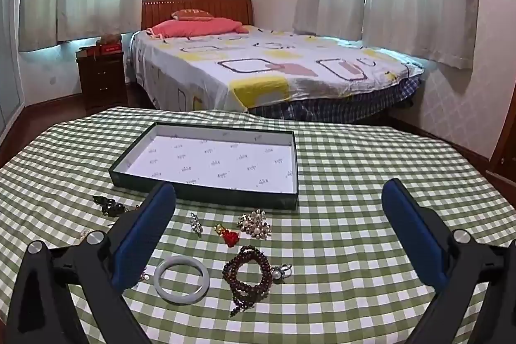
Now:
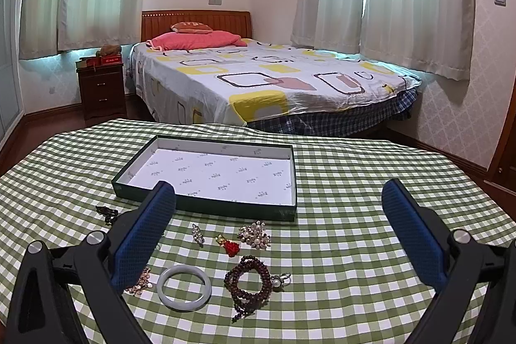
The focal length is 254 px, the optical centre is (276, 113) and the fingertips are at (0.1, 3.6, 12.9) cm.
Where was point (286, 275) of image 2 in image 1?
[287, 266]
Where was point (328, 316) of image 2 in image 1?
[330, 310]
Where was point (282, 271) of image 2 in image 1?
[283, 261]
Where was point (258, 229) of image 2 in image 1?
[258, 218]
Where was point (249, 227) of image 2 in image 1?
[249, 216]
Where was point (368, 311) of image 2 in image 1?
[371, 305]
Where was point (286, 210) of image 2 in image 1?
[287, 198]
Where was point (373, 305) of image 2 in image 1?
[376, 298]
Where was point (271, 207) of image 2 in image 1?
[272, 195]
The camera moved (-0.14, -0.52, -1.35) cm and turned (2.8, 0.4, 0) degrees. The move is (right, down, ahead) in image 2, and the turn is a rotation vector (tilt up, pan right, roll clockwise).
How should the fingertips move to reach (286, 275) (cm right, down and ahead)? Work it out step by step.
In image 1: (287, 266)
Lens distortion: too large to triangulate
Estimated depth: about 27.8 cm
Right of the camera: about 1.3 cm
Down from the camera: about 20.7 cm
From the fingertips = (right, down, depth) - fingertips = (1.3, 20.7, 27.8) - (0.1, 3.6, 12.9) = (1.2, 17.1, 14.9) cm
Between the fingers? no
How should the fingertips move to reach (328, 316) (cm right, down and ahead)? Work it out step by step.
In image 1: (330, 310)
Lens distortion: too large to triangulate
Estimated depth: about 21.6 cm
Right of the camera: about 6.0 cm
Down from the camera: about 23.2 cm
From the fingertips = (right, down, depth) - fingertips = (6.0, 23.2, 21.6) - (0.1, 3.6, 12.9) = (5.9, 19.6, 8.7) cm
Between the fingers? no
